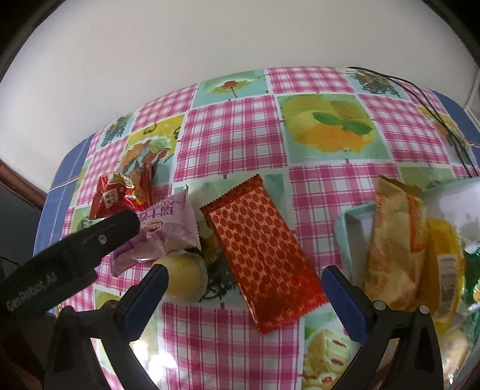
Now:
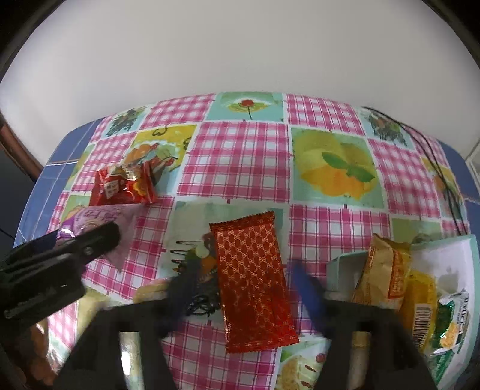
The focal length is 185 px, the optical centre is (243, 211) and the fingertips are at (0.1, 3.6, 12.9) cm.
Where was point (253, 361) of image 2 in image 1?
[274, 343]
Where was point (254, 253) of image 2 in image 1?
[252, 219]
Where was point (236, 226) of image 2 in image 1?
[226, 200]
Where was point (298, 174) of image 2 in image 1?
[291, 137]
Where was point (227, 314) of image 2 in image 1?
[245, 291]
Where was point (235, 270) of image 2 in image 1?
[239, 244]
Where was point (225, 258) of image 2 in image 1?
[225, 235]
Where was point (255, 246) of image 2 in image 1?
[251, 213]
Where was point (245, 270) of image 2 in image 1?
[249, 240]
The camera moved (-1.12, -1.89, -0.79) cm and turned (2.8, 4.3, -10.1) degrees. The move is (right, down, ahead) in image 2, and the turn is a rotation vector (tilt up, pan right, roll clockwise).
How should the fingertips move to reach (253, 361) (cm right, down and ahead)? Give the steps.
In image 1: (274, 343)
Lens distortion: too large to triangulate
Depth by eye ≈ 11.9 cm
Right of the camera ≈ 0.9 cm
Down from the camera ≈ 12.8 cm
From the fingertips = (right, down, depth) − fingertips = (0.9, 12.8, 11.9) − (0.1, 3.6, 12.9) = (0.8, 9.2, -1.0) cm
Between the fingers? no
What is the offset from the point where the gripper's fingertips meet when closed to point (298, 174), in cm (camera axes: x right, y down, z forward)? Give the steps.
In image 1: (291, 137)
Lens distortion: too large to triangulate
Depth by eye ≈ 19.2 cm
Right of the camera ≈ 6.0 cm
Down from the camera ≈ -4.0 cm
From the fingertips = (right, down, depth) − fingertips = (6.0, -4.0, 19.2) − (0.1, 3.6, 12.9) = (5.9, -7.6, 6.3) cm
Between the fingers? no
